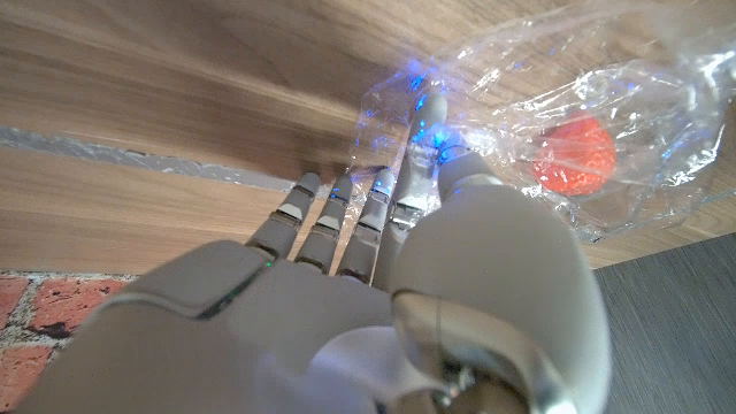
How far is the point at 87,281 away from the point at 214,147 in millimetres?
327

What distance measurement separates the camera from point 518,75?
121 mm

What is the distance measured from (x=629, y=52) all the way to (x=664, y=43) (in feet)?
0.04

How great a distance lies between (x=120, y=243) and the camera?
25.4 centimetres

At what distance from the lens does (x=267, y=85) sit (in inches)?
4.83

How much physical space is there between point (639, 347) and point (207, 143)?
1925mm

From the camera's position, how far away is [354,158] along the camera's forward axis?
6.51 inches

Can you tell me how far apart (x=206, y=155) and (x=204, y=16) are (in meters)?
0.08

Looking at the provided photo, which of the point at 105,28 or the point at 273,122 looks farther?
the point at 273,122

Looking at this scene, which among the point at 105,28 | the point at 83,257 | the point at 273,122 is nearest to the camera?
the point at 105,28

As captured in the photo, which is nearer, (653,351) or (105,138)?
(105,138)

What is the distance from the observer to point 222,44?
10.6 centimetres

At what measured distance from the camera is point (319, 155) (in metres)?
0.17

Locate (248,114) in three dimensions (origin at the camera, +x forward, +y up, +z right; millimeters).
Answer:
(136, 50, -66)

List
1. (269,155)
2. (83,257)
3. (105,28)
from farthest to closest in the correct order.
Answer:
1. (83,257)
2. (269,155)
3. (105,28)

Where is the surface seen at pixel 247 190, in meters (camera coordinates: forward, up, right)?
(0.193, 0.018, -0.094)

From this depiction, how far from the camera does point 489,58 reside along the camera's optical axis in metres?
0.11

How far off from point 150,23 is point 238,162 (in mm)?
78

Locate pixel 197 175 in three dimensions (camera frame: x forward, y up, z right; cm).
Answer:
(17.5, 2.6, -12.0)

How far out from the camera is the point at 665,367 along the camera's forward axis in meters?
1.19

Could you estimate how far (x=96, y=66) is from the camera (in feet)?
0.36

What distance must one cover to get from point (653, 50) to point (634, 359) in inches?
71.29
